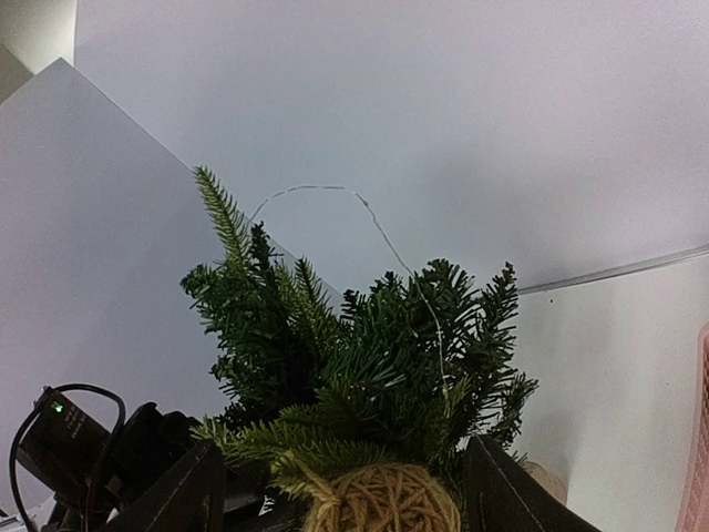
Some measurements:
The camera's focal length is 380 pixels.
Input: does the camera sit more than 33cm from the surface at (108, 121)
Return a boolean.
Output: true
Input: Find the distance between the surface at (638, 392) and the camera. Answer in a sentence.
Output: Relative to the camera, the surface at (638, 392) sits at a depth of 31.0cm.
Input: Roughly how far is the surface at (638, 392) from the surface at (376, 207) in the actual scene? Answer in a sentence.
Output: Measured in 3D, the distance from the surface at (638, 392) to the surface at (376, 207) is 45.6cm.
Input: Which is further off, the surface at (39, 269) or the surface at (597, 435)? Answer in a sentence.
Output: In terms of distance to the camera, between the surface at (39, 269) and the surface at (597, 435) the larger belongs to the surface at (39, 269).
Input: Estimate depth: the surface at (198, 343). Answer in a sentence.
Output: The range from the camera to the surface at (198, 343) is 68.8cm.
